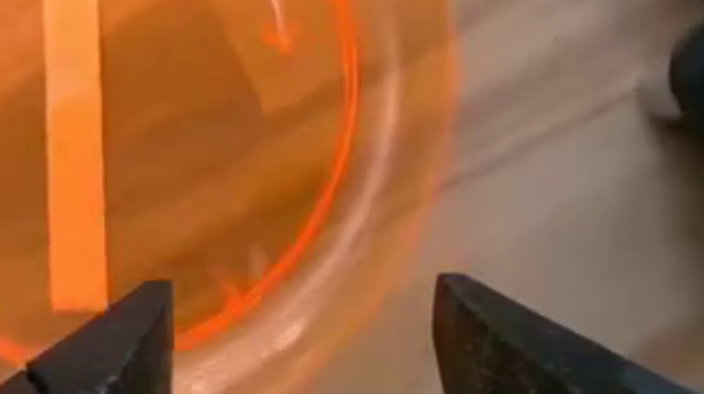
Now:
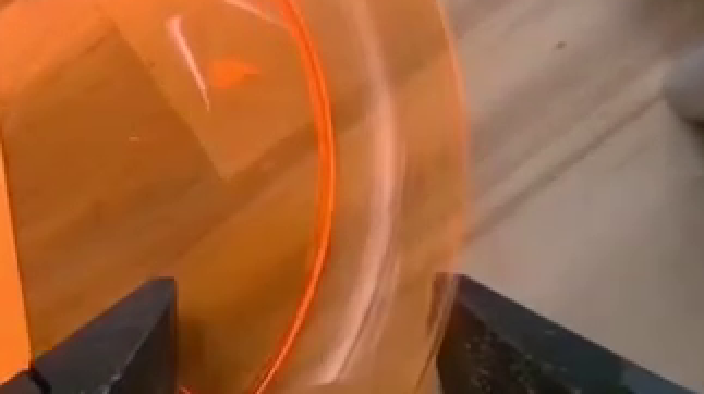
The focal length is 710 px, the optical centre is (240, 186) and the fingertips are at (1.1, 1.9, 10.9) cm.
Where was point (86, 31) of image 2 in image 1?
out of view
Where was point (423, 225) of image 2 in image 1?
[413, 174]
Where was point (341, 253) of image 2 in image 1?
[346, 184]
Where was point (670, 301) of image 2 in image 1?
[605, 262]
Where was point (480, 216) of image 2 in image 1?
[460, 173]
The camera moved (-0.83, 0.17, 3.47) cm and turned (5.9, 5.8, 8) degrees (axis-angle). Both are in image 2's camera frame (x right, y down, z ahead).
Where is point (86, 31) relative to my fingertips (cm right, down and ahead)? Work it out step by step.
Match in image 1: out of view, so can't triangulate
Depth ~ 12.1 cm
Right of the camera = (x - centre x) * depth / focal length = (86 - 240) * 12.1 / 710 = -2.6 cm
Down from the camera = (y - centre y) * depth / focal length = (31 - 186) * 12.1 / 710 = -2.6 cm
Offset = (right, down, depth) - fingertips = (-2.6, -2.6, 12.1) - (1.1, 1.9, 10.9) = (-3.7, -4.5, 1.2) cm
If I closed now, would that point be between the fingertips? no
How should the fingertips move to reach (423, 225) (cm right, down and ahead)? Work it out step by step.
Match in image 1: (413, 174)
Lens distortion: small
Without the rotation = (413, 174) rotated by (-5.9, -5.8, -8) degrees = (341, 228)
Parallax in x = 341 - 423 = -82 px
Pixels from centre = 341 - 240 = 101 px
Depth = (focal length * move right - pixels from centre * move ahead) / parallax = (710 * (-0.83) - 101 * 3.47) / (-82) = (-589.3 - 350.47) / (-82) = -939.77 / (-82) = 11.5 cm
Right of the camera = (x - centre x) * depth / focal length = (423 - 240) * 11.5 / 710 = 3.0 cm
Down from the camera = (y - centre y) * depth / focal length = (225 - 186) * 11.5 / 710 = 0.6 cm
Offset = (right, down, depth) - fingertips = (3.0, 0.6, 11.5) - (1.1, 1.9, 10.9) = (1.9, -1.3, 0.6) cm
If I closed now, would that point be between the fingertips? maybe
